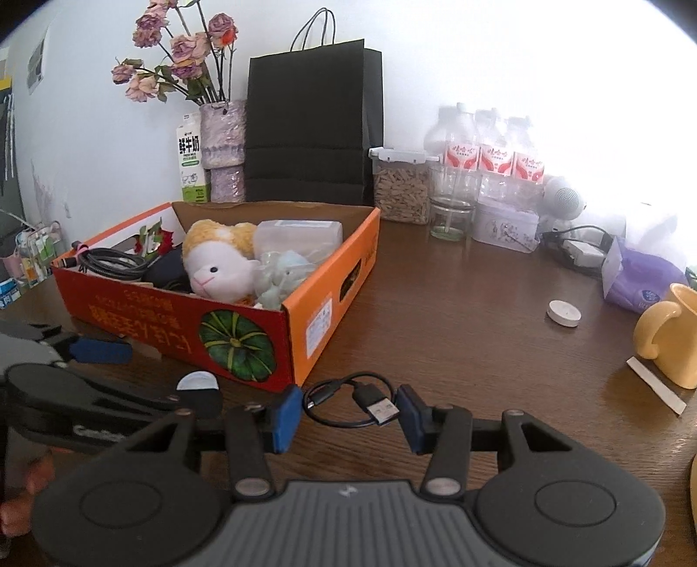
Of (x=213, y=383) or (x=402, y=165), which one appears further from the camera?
(x=402, y=165)

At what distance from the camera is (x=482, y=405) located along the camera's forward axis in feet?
0.686

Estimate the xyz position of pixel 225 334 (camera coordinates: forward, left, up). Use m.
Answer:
(0.195, 0.079, -0.013)

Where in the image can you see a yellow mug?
(667, 335)

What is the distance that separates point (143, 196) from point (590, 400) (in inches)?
48.53

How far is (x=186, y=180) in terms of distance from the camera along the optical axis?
671mm

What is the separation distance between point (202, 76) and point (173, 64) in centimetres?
7.2

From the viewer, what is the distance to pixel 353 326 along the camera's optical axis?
288 millimetres

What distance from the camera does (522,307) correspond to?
0.317 meters

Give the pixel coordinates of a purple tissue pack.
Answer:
(644,280)

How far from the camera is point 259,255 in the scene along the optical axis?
0.308 m

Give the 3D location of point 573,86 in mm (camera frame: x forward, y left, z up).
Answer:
(372, -413, 421)

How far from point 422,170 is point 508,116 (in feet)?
0.692

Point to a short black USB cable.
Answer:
[348, 398]

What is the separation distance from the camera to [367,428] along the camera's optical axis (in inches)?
7.70

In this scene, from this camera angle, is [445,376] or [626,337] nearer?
[445,376]

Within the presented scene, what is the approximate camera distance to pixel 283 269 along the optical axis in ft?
0.865

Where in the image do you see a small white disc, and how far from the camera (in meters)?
(564,314), 0.291 meters

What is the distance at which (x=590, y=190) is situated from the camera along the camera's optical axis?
46.5cm

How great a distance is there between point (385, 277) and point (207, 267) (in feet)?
0.645

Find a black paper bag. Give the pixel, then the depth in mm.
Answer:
[311, 127], 507 mm

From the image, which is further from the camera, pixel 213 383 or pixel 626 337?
pixel 626 337
